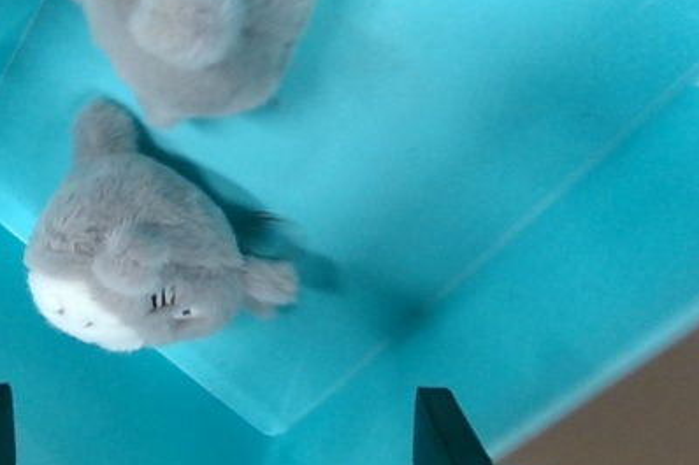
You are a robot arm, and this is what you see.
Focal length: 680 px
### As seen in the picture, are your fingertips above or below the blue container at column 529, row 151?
below

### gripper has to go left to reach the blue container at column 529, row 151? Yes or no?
no

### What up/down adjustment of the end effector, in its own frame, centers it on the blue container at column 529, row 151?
up 6.0 cm

